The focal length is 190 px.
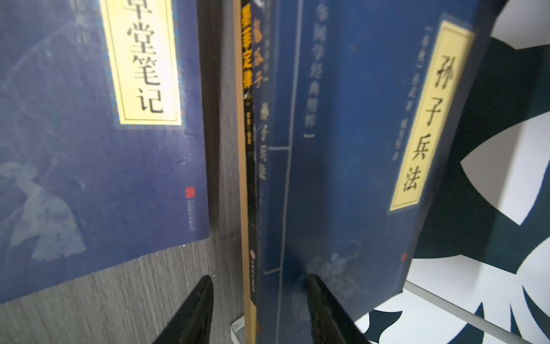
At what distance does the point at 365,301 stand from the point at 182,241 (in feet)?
0.44

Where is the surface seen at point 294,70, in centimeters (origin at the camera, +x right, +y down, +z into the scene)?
(1.2, -3.6, 7.1)

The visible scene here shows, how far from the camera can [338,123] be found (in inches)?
3.32

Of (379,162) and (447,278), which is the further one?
(447,278)

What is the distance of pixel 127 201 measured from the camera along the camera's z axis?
11.1cm

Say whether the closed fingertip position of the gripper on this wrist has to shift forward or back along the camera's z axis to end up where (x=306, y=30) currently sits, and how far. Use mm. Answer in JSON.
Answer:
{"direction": "back", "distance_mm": 26}

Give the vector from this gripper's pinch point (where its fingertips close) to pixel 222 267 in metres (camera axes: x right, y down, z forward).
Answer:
(-0.036, 0.030, 0.083)

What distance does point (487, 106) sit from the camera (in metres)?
0.23

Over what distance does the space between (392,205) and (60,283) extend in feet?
0.63

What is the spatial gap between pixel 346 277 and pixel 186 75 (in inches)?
5.60

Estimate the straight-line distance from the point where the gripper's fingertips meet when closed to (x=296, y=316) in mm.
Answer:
31

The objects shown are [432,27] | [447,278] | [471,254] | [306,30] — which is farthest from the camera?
[447,278]

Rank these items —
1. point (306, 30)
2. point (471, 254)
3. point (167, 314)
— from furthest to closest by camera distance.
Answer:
1. point (471, 254)
2. point (167, 314)
3. point (306, 30)

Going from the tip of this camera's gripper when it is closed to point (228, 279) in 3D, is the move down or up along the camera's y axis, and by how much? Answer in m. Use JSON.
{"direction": "down", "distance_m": 0.044}

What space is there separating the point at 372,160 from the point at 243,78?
0.274 feet

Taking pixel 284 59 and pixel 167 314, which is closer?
pixel 284 59

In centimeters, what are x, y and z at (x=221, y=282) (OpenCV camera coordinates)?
(-3.8, 9.5, 18.0)

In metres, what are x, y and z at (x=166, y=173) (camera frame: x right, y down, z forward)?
(-0.058, 0.000, 0.117)

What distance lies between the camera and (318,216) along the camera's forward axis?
9.4 cm

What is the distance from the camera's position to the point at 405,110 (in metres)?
0.10

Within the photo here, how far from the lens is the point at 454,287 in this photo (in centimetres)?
27.3

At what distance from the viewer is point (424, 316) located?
30.8 cm

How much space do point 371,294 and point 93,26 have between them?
215mm

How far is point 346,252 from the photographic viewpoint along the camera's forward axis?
0.361 feet

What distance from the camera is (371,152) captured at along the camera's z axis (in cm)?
9.8

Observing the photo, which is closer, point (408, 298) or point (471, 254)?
point (471, 254)

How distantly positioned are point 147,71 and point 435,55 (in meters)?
0.15
